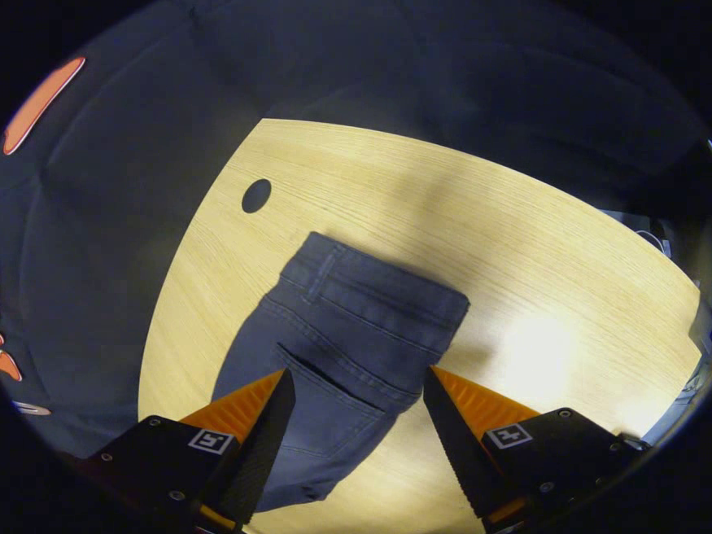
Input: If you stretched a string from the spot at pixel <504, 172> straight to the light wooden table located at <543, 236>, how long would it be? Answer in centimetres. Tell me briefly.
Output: About 8.1 centimetres apart.
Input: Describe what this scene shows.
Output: A gripper with black and orange fingers is held above a light wooden table with a folded pair of dark jeans on it. Dark fabric surrounds the far side of the table, with some orange shapes on it at the left. A bright patch of reflected light shows on the right side of the tabletop.
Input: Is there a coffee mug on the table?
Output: No, there is no coffee mug on the table.
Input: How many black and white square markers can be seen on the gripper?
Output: There are two black and white square markers on the gripper.
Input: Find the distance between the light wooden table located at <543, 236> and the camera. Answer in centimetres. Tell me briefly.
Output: About 18.0 centimetres.
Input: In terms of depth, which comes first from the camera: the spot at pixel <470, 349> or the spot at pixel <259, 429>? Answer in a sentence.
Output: The spot at pixel <259, 429> is the nearer one.
